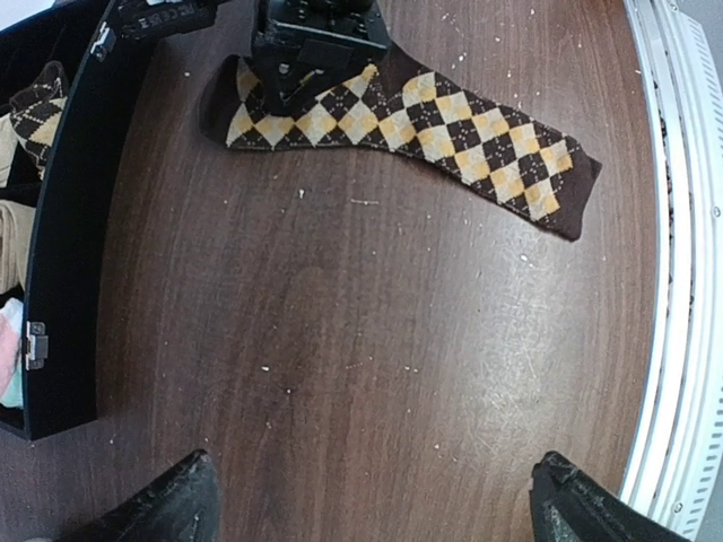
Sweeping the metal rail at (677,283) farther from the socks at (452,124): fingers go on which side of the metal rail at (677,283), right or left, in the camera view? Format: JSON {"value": "left"}
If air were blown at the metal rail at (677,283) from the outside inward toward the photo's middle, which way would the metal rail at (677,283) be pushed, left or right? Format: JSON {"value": "left"}
